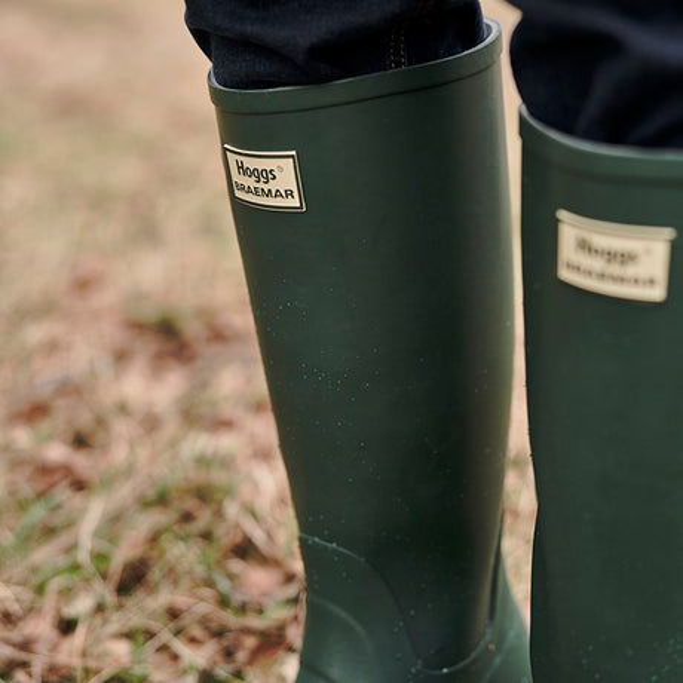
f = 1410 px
Of the rubber boot at (x=385, y=358) and the label on boot side at (x=613, y=257), the one in front from the camera's view is the label on boot side.
The rubber boot at (x=385, y=358) and the label on boot side at (x=613, y=257) are 18.6 cm apart.
In real life, the label on boot side at (x=613, y=257) is about 4.8 cm long.
